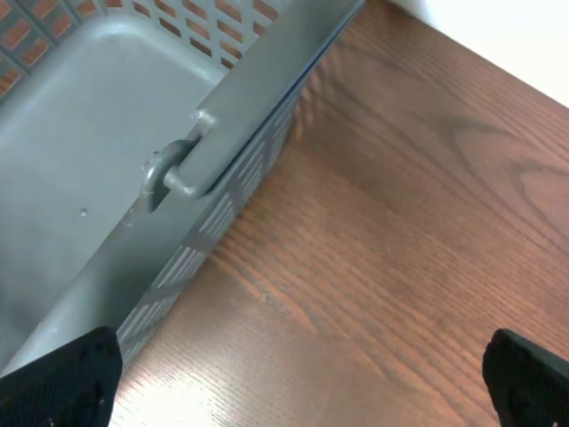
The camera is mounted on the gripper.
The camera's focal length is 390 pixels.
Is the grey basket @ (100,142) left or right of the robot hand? Left
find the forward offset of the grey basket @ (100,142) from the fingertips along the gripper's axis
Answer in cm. About 29.7 cm
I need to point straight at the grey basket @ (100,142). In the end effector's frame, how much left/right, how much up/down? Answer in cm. Left 19.7 cm, down 3.0 cm
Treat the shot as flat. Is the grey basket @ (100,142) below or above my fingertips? Above
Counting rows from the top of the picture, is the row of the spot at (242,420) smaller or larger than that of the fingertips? Larger
